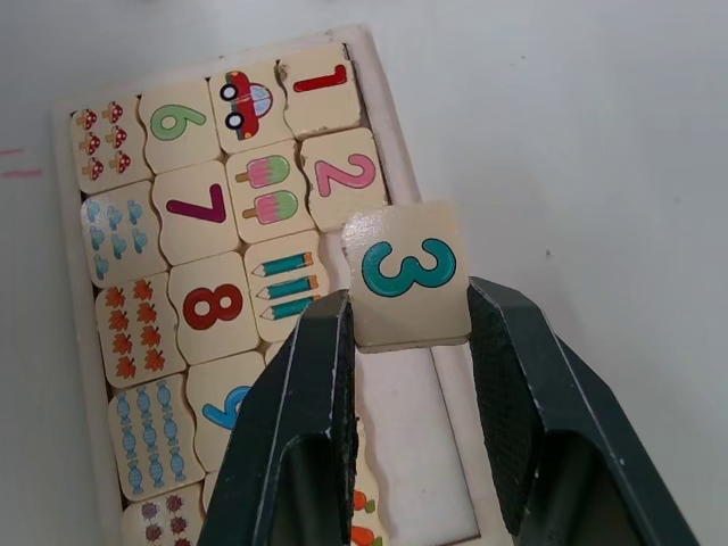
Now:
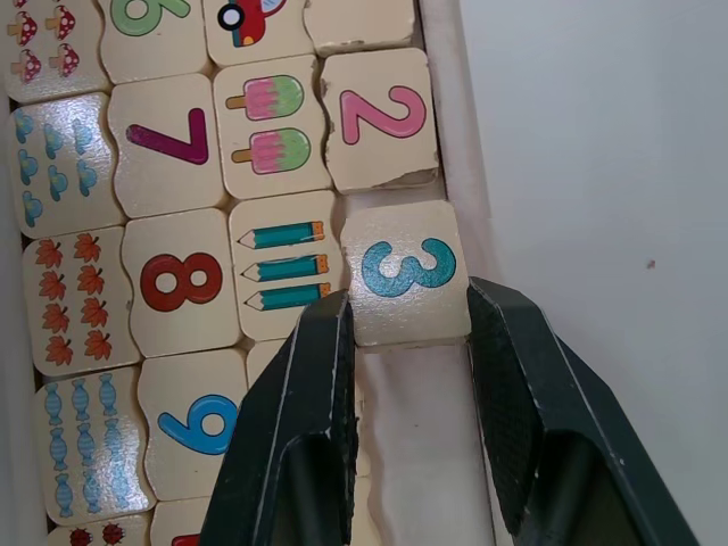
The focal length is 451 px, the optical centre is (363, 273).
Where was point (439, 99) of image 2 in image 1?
[384, 159]
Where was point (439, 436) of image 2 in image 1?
[412, 399]
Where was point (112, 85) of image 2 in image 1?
[154, 175]
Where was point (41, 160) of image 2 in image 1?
[106, 232]
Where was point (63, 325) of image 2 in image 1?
[127, 348]
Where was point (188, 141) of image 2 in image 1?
[210, 207]
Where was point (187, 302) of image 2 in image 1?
[218, 320]
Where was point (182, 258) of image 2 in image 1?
[212, 289]
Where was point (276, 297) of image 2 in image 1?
[283, 309]
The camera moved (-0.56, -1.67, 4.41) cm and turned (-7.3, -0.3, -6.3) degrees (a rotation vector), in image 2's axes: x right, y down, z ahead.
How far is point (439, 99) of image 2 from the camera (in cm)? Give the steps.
In image 1: (384, 159)
Lens distortion: small
Without the rotation = (384, 159) rotated by (7.3, 0.3, 6.3) degrees = (403, 99)
Disparity in x = 403 - 439 = -36 px
Pixels from centre = 403 - 363 = 40 px
Depth = (focal length * move right - pixels from centre * move ahead) / disparity = (451 * (-0.56) - 40 * 4.41) / (-36) = (-252.56 - 176.4) / (-36) = -428.96 / (-36) = 11.9 cm
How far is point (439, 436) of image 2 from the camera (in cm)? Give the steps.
In image 1: (412, 399)
Lens distortion: small
Without the rotation = (412, 399) rotated by (7.3, 0.3, 6.3) degrees = (402, 344)
Disparity in y = 344 - 436 = -92 px
Pixels from centre = 344 - 273 = 71 px
Depth = (focal length * move down - pixels from centre * move ahead) / disparity = (451 * (-1.67) - 71 * 4.41) / (-92) = (-753.17 - 313.11) / (-92) = -1066.28 / (-92) = 11.6 cm
